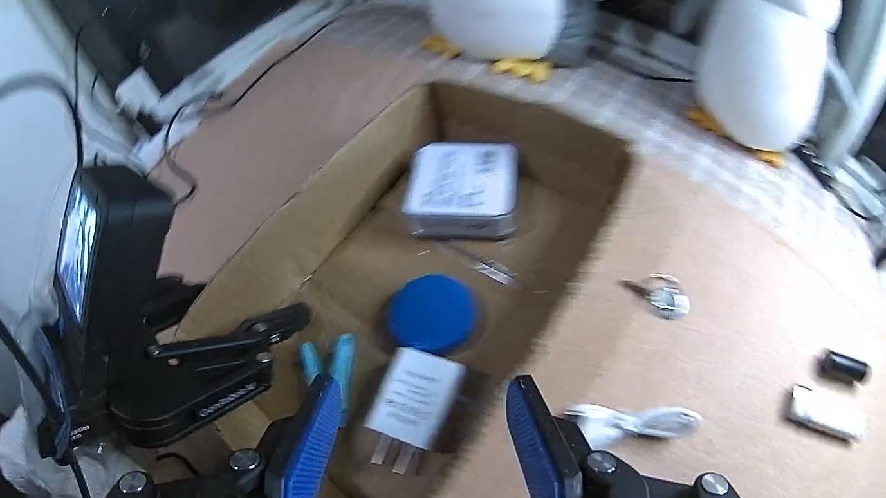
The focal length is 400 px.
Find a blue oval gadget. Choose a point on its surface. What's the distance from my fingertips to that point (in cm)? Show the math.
Where the fingertips would meet: at (425, 390), depth ~ 12.9 cm
Blue oval gadget: at (432, 313), depth ~ 22.8 cm
Forward = object depth - fingertip depth = 22.8 - 12.9 = 9.9 cm
Right of the fingertips ~ 0.5 cm
Down from the fingertips ~ -1.8 cm
Straight-line distance = sqrt(forward**2 + right**2 + down**2) = sqrt(9.9**2 + 0.5**2 + (-1.8)**2) = 10.1 cm
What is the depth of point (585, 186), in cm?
25.0
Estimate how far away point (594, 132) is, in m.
0.21
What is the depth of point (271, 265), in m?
0.25
